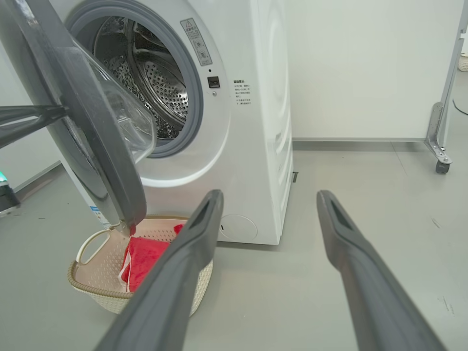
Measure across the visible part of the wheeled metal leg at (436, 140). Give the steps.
Physical size ≈ 24.7 cm
Edge pixels: (432, 109), (442, 173)
Apparent size = sqrt((442 - 432)^2 + (173 - 109)^2) = 65 px
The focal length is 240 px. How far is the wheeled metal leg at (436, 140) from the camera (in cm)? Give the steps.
Depth = focal length * physical size / apparent size = 240 * 24.7 / 65 = 91.2 cm
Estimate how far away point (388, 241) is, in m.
0.627
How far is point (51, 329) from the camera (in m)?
0.531
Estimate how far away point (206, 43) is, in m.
0.399
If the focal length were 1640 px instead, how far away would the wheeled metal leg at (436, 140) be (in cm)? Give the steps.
Depth = focal length * physical size / apparent size = 1640 * 24.7 / 65 = 623.2 cm
